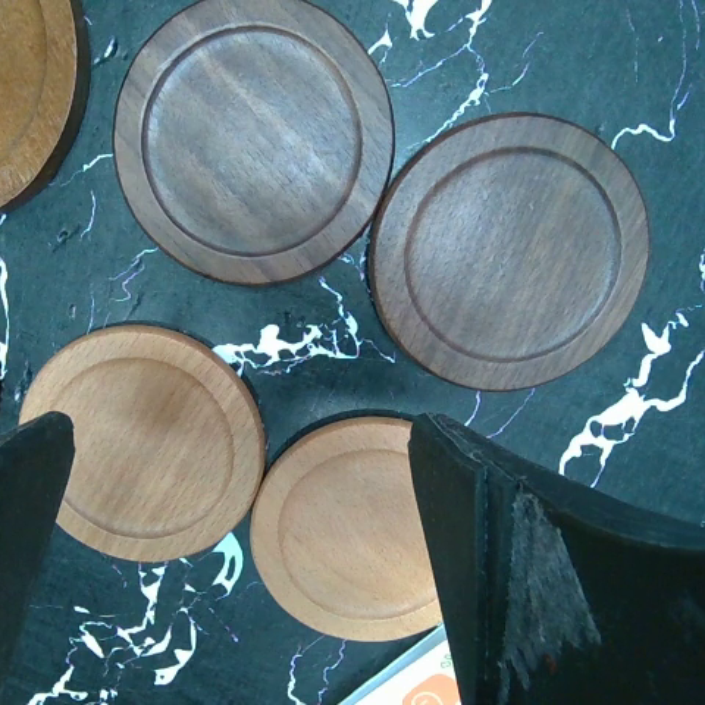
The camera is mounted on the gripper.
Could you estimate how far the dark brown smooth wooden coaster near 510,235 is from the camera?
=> 0.185 m
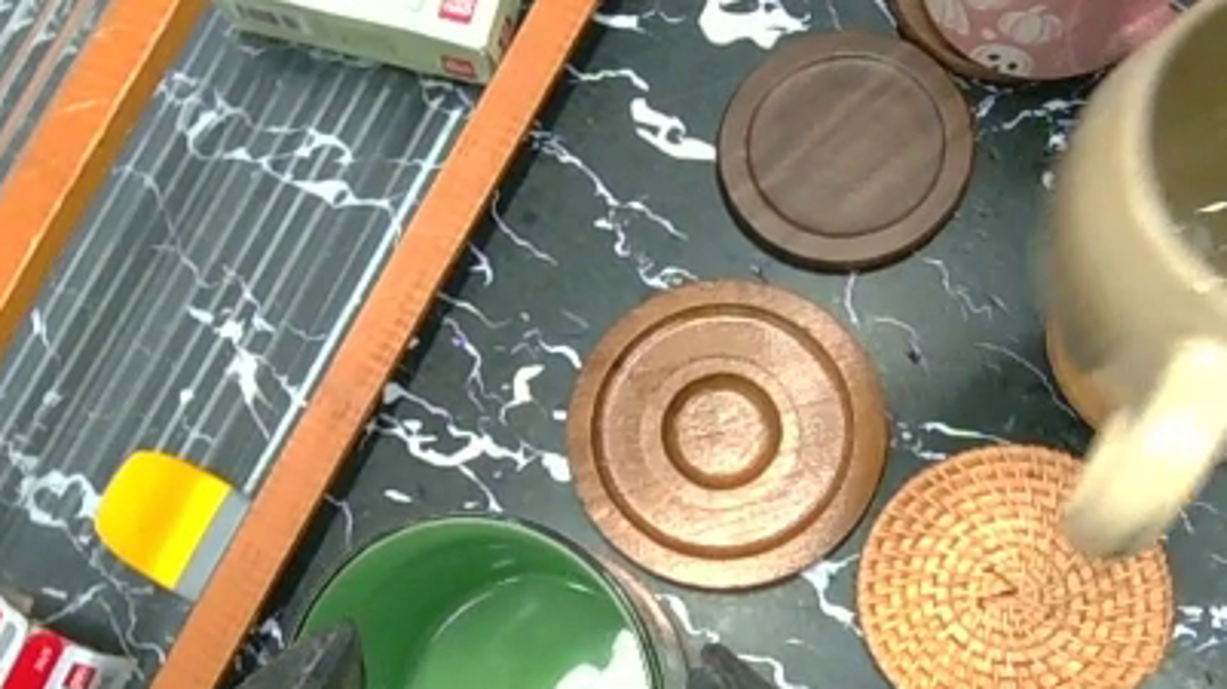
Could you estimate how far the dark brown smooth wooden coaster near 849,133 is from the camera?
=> 0.426 m
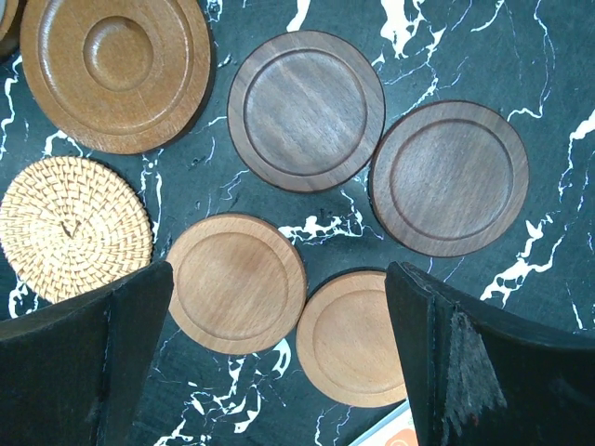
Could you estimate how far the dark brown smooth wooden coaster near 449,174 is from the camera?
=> 0.208 m
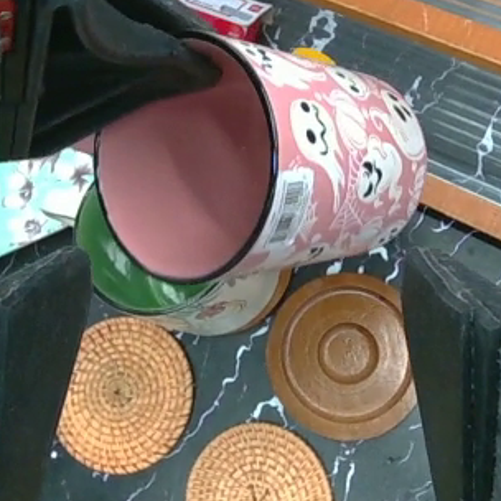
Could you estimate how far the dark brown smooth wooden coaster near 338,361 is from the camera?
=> 0.435 m
